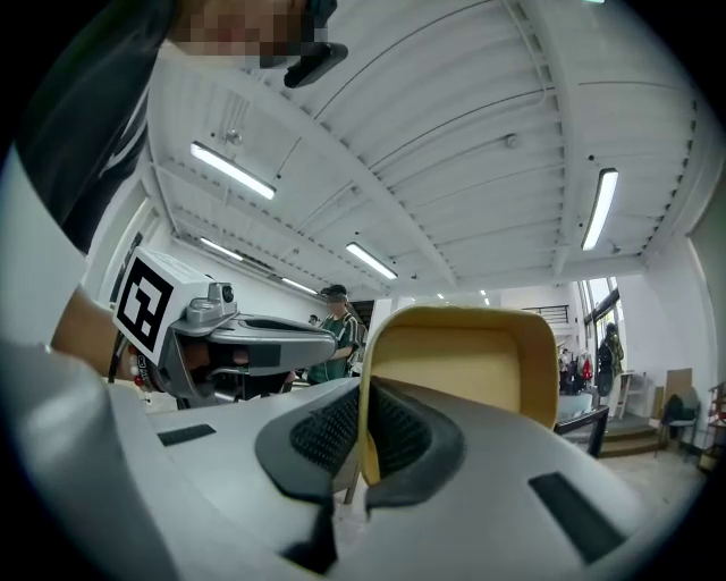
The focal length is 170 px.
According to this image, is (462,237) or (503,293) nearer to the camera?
(462,237)

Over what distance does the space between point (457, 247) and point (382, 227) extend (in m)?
1.311

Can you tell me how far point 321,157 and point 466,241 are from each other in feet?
7.828

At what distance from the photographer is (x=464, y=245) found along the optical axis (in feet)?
8.458

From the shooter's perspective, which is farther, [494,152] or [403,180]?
[403,180]

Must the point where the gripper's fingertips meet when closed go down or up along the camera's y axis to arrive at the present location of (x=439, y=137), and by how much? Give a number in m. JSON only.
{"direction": "up", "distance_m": 1.503}

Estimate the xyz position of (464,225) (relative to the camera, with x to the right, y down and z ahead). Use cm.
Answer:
(139.0, -96.2, 218.3)

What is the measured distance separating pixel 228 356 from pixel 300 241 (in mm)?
3557

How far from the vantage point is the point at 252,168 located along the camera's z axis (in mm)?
1816

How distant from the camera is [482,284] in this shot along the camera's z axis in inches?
129.27

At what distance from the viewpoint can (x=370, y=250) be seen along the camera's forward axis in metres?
3.322

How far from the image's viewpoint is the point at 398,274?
4001mm

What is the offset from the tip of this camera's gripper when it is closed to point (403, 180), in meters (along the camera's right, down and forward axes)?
(0.427, -1.355, 1.679)

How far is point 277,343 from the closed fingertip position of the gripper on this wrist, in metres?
0.074

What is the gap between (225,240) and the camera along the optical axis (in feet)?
12.010

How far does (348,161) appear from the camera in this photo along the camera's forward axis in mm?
1569

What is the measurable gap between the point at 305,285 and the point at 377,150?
447.7 cm

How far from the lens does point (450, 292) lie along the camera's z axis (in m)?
3.703

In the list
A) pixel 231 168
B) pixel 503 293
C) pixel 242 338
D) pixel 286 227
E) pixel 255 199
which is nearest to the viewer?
pixel 242 338

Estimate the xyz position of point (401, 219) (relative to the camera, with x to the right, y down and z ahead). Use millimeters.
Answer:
(457, -986, 2204)

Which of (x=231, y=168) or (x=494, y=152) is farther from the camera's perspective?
(x=231, y=168)

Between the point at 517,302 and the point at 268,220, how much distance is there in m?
6.074

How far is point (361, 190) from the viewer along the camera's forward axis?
2.038 meters

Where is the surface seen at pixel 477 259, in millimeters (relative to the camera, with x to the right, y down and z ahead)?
(2009, -608, 2817)

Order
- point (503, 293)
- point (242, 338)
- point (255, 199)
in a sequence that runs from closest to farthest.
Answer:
point (242, 338), point (255, 199), point (503, 293)

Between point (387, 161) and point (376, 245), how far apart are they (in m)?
1.634

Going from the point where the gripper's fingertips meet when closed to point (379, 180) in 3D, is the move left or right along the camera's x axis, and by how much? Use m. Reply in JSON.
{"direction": "right", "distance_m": 0.153}
